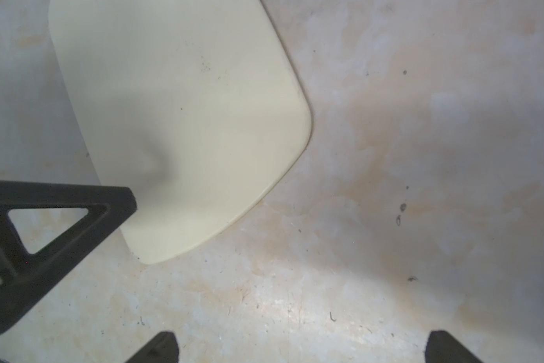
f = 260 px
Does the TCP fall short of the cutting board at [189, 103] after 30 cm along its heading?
Nope.
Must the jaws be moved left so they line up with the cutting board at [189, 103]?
Yep.
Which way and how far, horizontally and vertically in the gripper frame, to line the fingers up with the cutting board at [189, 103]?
Left by 8.2 cm, up by 4.8 cm.
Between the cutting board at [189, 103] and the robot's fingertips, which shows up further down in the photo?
The robot's fingertips.
